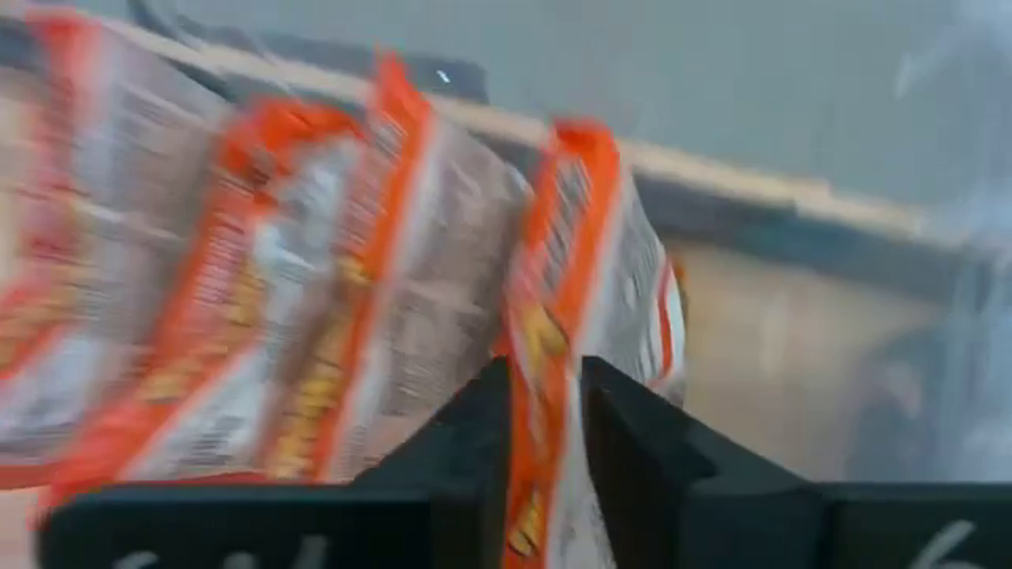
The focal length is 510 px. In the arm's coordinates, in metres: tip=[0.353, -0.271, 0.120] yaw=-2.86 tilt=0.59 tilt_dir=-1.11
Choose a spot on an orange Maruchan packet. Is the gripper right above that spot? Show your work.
Orange Maruchan packet: pixel (177, 432)
Spot straight below the gripper: (559, 389)
Offset right in the image ≈ -0.100 m
Offset up in the image ≈ -0.015 m
Image right, in the arm's axes = (cos(yaw), sin(yaw)) = (cos(-2.86), sin(-2.86)) = (-0.961, -0.278)
Image up, in the arm's axes = (-sin(yaw), cos(yaw)) = (0.278, -0.961)
Move = offset right × image right + offset up × image up = -0.100 × (-0.961, -0.278) + (-0.015) × (0.278, -0.961) = (0.092, 0.042) m
New position = tip + move = (0.353, -0.271) + (0.092, 0.042) = (0.445, -0.229) m
Distance to move = √(0.092² + 0.042²) = 0.101 m
Lined up (within 0.02 m)? 0.101 ≥ 0.02, so no
